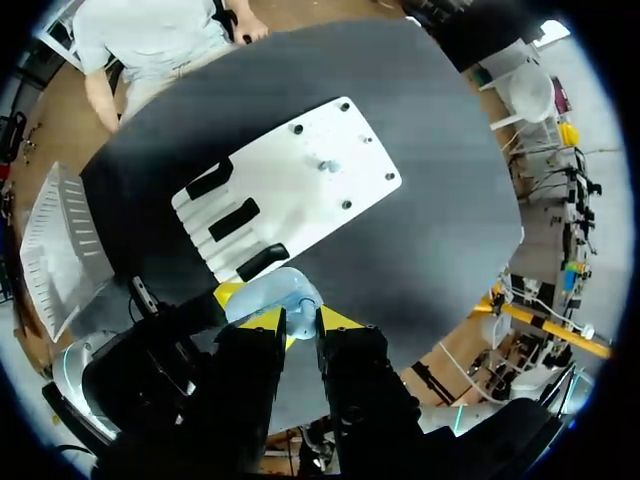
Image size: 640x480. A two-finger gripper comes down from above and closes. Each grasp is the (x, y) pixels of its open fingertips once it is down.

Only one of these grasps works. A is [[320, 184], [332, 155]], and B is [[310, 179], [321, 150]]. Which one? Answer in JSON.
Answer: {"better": "A", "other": "slips"}

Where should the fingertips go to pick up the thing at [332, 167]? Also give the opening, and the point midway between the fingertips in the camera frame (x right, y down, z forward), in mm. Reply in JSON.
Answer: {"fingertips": [[319, 180], [332, 159]], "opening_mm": 35, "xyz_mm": [23, -82, 265]}

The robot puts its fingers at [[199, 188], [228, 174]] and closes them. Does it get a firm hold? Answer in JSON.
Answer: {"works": false, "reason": "too_narrow"}

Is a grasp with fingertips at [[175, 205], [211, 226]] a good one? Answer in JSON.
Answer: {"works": false, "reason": "misses"}

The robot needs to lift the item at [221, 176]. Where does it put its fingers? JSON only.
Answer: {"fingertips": [[206, 168], [221, 194]]}

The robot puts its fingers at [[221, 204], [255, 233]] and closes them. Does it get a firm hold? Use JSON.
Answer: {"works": true}

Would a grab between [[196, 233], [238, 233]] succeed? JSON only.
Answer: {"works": false, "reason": "finger_hits_object"}

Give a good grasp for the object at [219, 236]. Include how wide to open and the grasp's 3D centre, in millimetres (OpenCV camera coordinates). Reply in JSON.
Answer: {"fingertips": [[227, 205], [245, 234]], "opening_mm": 44, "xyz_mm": [-90, -16, 253]}

